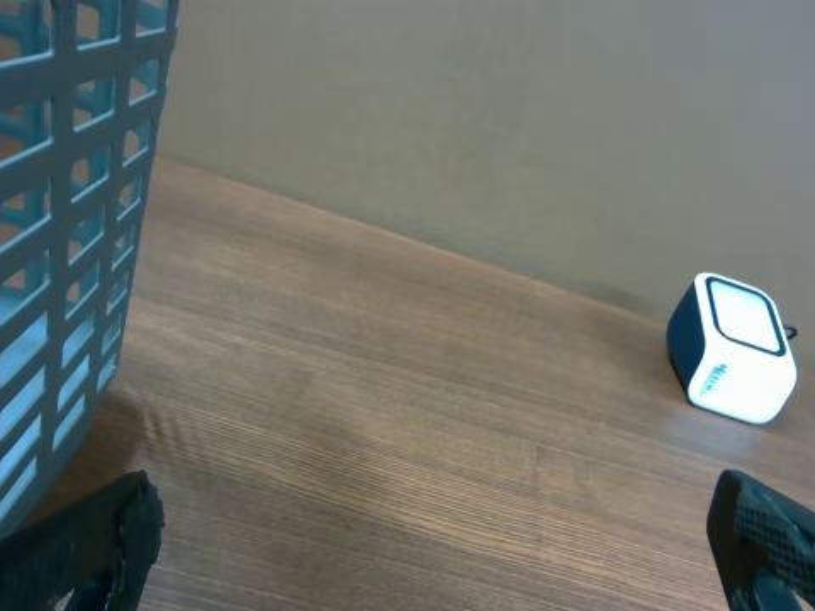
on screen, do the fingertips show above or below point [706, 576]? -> above
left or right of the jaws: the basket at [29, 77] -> left
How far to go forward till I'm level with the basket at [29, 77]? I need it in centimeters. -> 6.8
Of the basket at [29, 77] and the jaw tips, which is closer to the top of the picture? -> the basket at [29, 77]
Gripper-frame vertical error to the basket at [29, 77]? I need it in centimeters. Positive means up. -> 6.4
